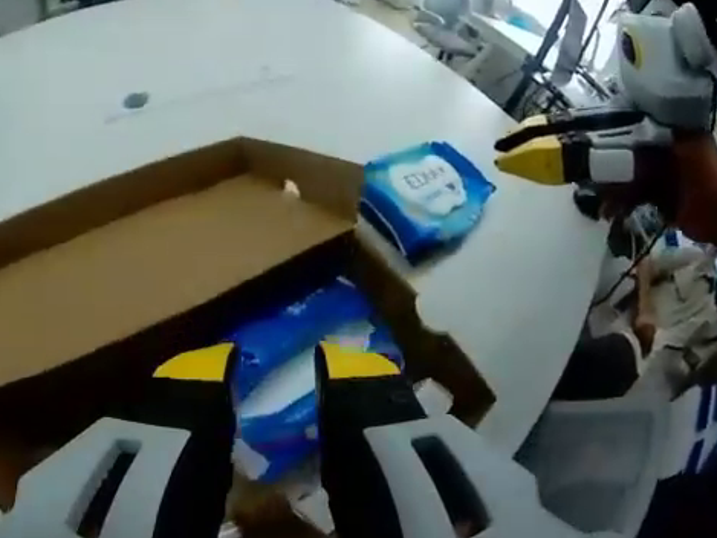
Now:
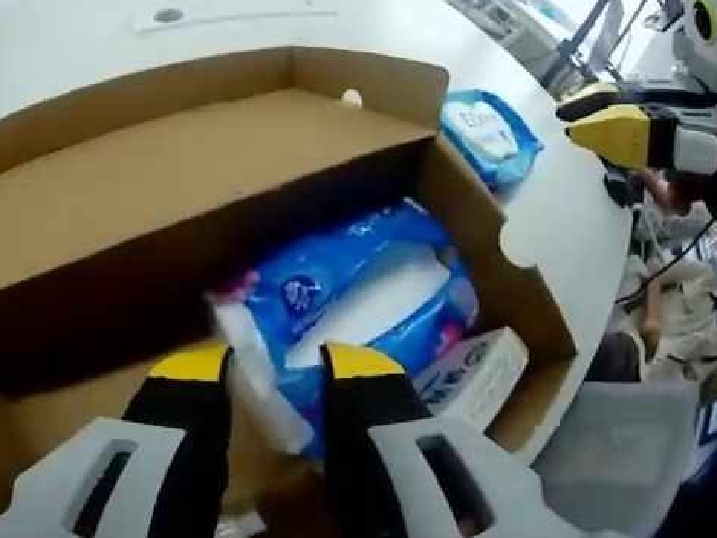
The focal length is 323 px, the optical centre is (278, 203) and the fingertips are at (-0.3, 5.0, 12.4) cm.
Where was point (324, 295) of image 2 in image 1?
[263, 366]
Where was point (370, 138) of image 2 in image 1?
[301, 237]
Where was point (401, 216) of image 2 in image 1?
[333, 293]
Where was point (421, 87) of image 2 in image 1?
[343, 183]
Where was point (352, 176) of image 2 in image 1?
[286, 270]
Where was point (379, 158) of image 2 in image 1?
[308, 254]
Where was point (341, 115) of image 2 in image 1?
[282, 208]
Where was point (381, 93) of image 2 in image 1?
[312, 187]
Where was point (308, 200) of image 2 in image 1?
[251, 291]
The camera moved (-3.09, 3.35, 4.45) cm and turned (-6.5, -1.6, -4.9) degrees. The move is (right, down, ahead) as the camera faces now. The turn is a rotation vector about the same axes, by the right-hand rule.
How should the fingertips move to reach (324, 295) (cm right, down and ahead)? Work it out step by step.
Match in image 1: (263, 366)
Lens distortion: too large to triangulate
Estimated depth ≈ 13.7 cm
Right of the camera ≈ 2.1 cm
Down from the camera ≈ 4.1 cm
Offset = (right, down, depth) − fingertips = (2.1, 4.1, 13.7) − (-0.3, 5.0, 12.4) = (2.4, -0.9, 1.3) cm
Between the fingers? maybe
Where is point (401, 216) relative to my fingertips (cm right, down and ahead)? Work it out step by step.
Match in image 1: (333, 293)
Lens distortion: too large to triangulate
Estimated depth ≈ 17.3 cm
Right of the camera ≈ 7.0 cm
Down from the camera ≈ 0.7 cm
Offset = (right, down, depth) − fingertips = (7.0, 0.7, 17.3) − (-0.3, 5.0, 12.4) = (7.3, -4.3, 4.9) cm
Between the fingers? no
